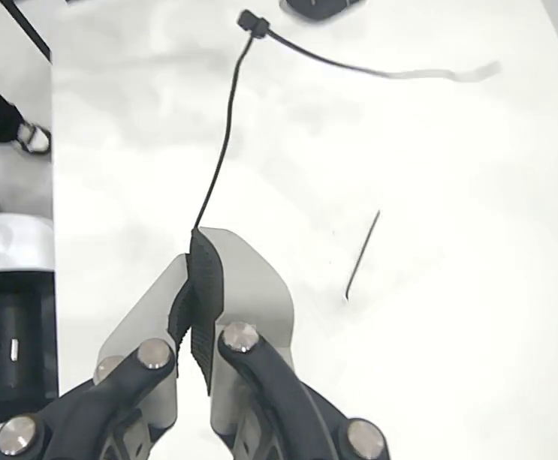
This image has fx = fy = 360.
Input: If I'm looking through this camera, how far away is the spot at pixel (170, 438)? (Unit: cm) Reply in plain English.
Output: Roughly 33.6 cm from the viewpoint.
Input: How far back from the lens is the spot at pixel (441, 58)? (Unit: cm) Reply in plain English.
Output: I'd estimate 42.7 cm.
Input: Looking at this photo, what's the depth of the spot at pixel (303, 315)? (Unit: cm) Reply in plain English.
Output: 36.8 cm or so.
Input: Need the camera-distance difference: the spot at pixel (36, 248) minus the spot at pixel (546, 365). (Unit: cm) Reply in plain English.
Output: The spot at pixel (36, 248) is 19.3 cm farther back.
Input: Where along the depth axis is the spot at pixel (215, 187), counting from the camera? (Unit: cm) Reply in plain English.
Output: Looks like 39.9 cm.
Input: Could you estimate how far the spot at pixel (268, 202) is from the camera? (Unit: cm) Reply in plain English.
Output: 39.6 cm from the camera.
